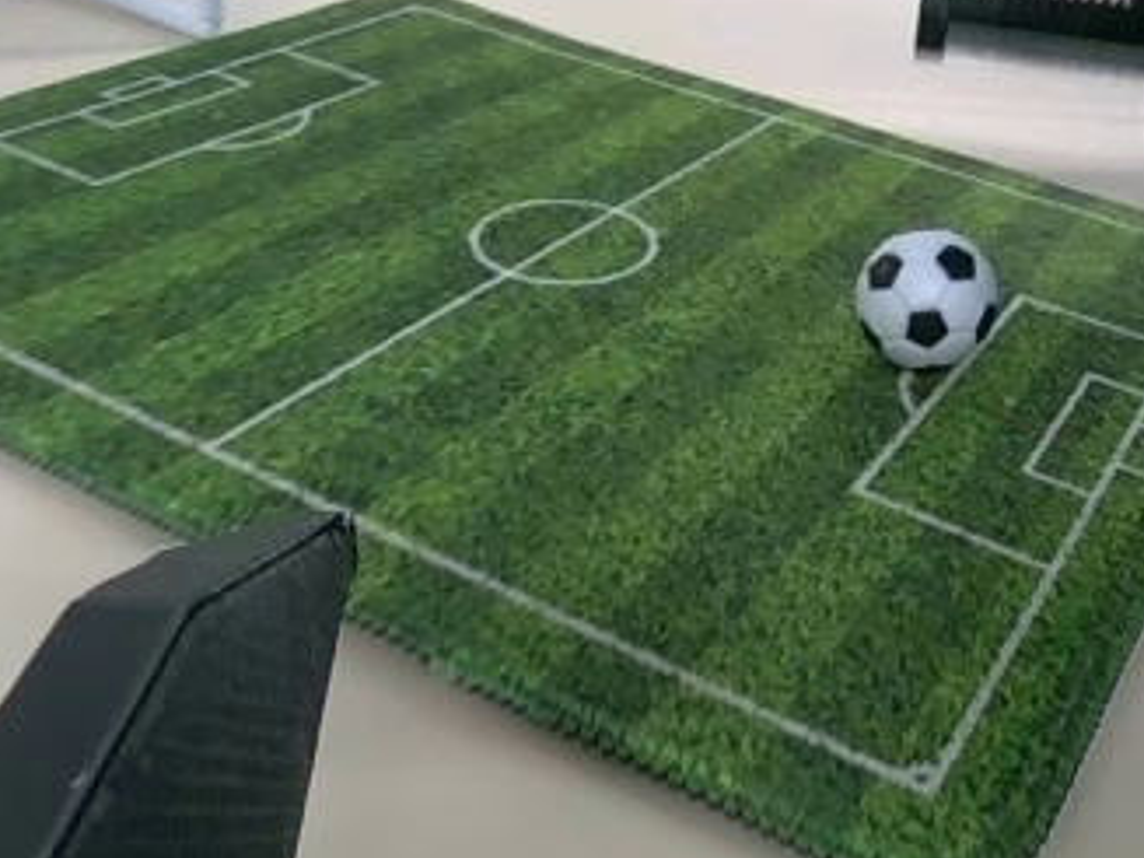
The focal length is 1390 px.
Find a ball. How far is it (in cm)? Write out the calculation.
Position in the image: (932, 292)
Opposite edges: (887, 243), (971, 355)
Size in the image = sqrt((971 - 887)^2 + (355 - 243)^2) = 140 px
Physical size ≈ 2.3 cm
Distance from the camera = focal length * physical size / size in the image = 1390 * 2.3 / 140 = 22.8 cm
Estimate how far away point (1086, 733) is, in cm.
16.1
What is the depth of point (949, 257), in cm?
22.4
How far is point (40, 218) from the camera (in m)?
0.236
